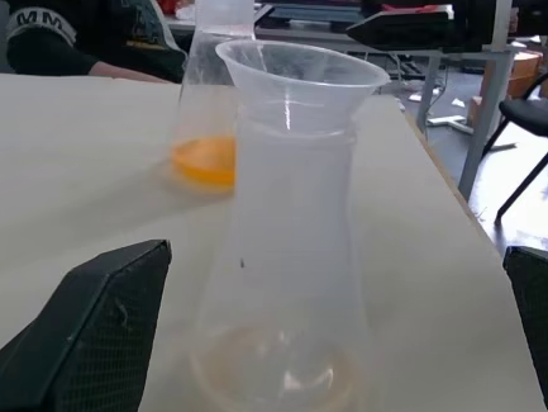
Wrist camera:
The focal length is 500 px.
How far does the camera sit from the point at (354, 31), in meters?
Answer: 0.374 m
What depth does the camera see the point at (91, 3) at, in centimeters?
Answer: 98.7 cm
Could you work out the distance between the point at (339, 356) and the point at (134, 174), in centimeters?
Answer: 28.2 cm
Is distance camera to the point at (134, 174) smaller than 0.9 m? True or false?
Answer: true
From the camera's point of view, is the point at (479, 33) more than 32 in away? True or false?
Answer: false
